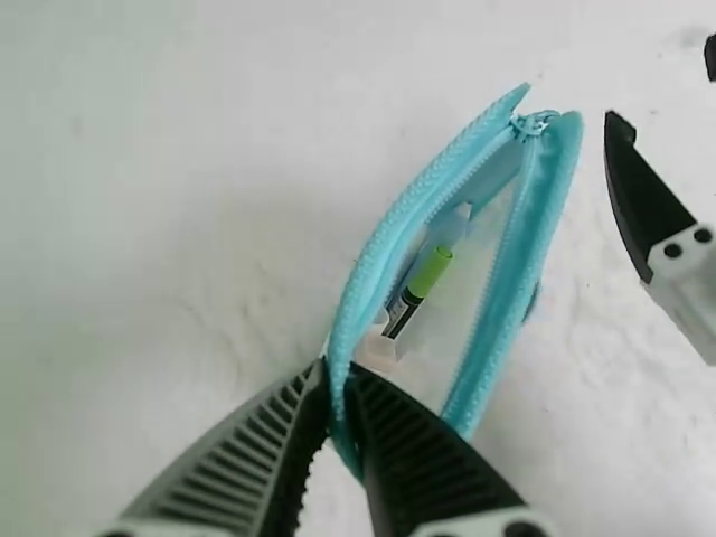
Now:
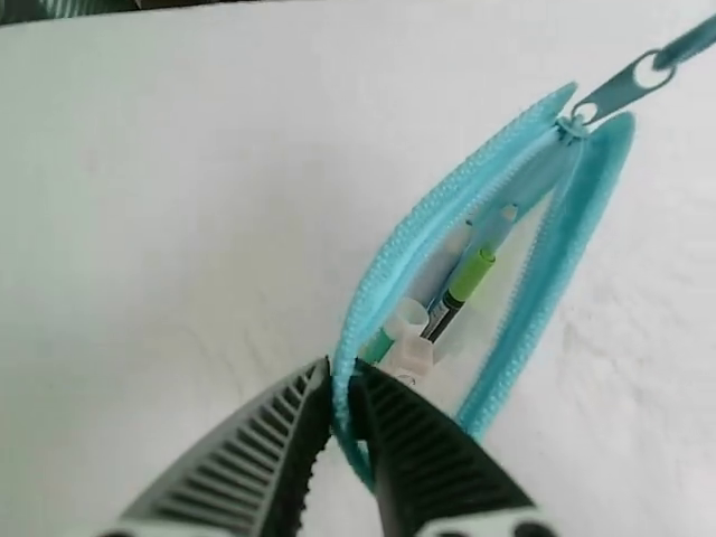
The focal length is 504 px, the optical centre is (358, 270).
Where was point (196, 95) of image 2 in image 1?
[179, 42]
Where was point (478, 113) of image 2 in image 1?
[484, 61]
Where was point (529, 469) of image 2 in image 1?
[531, 438]
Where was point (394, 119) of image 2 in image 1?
[393, 68]
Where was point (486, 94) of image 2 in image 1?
[493, 40]
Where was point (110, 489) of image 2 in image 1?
[102, 459]
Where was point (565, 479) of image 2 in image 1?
[568, 448]
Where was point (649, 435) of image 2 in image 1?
[656, 404]
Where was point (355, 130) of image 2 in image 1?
[351, 80]
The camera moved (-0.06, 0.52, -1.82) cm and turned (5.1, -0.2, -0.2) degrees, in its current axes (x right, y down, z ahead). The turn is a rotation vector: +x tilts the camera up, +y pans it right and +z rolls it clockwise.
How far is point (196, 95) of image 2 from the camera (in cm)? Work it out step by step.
In image 1: (179, 42)
Lens distortion: small
Without the rotation = (179, 42) rotated by (-5.1, 0.2, 0.2) degrees = (188, 94)
Disparity in x = 188 - 196 = -8 px, too small to triangulate
Depth by eye ≈ 44.4 cm
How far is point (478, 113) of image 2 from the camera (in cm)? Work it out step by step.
In image 1: (484, 61)
Lens distortion: small
Without the rotation = (484, 61) rotated by (-5.1, 0.2, 0.2) degrees = (482, 112)
Disparity in x = 482 - 478 = 4 px, too small to triangulate
Depth by eye ≈ 41.5 cm
